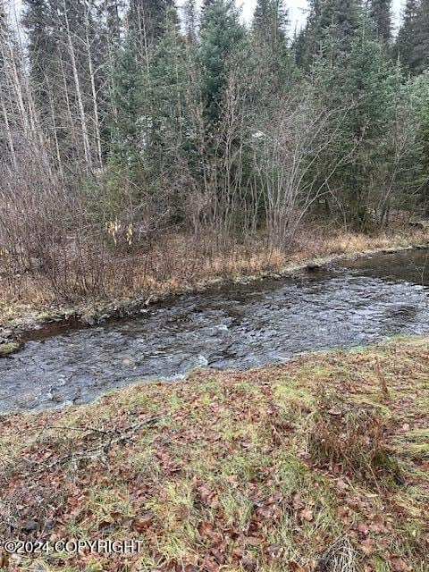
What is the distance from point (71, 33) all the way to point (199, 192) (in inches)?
487

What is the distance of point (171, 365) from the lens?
7.23 m

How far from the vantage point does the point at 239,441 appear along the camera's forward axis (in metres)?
3.85

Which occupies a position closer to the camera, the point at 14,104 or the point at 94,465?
the point at 94,465

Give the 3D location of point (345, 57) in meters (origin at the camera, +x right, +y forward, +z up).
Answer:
(6.38, 18.81, 11.12)

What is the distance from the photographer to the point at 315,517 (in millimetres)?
2801

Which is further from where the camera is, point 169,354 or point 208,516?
point 169,354

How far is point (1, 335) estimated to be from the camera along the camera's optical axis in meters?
8.48

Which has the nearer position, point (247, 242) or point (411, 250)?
point (247, 242)

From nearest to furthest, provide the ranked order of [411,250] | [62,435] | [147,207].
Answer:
[62,435], [147,207], [411,250]

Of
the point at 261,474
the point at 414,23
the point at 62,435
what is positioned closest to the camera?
the point at 261,474

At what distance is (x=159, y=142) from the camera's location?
52.6 feet

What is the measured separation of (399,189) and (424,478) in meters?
19.0

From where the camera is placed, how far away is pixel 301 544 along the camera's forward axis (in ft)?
8.65

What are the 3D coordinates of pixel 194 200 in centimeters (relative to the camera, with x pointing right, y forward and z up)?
(-69, 1330, 294)

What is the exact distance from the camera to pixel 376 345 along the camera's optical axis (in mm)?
7070

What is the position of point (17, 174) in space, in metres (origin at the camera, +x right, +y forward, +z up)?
(-5.15, 10.09, 2.91)

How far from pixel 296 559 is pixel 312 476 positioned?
2.29 feet

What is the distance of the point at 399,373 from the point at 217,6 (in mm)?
16059

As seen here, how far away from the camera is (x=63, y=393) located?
629 cm

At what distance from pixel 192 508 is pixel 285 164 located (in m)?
13.6

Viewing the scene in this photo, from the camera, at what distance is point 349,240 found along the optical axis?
17594mm

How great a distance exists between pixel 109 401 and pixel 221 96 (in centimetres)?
1347
